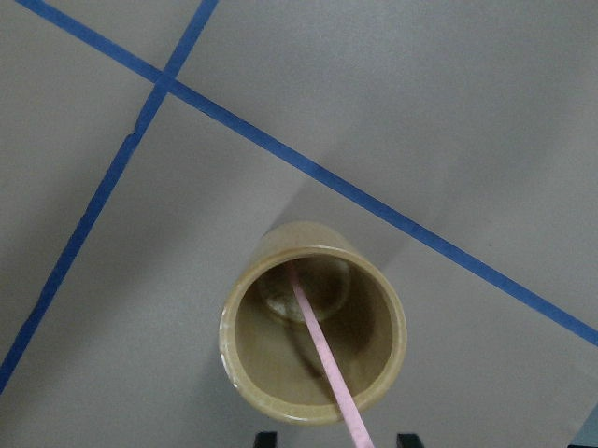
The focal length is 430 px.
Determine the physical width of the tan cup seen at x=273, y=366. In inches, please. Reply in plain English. My estimate is 3.3 inches.
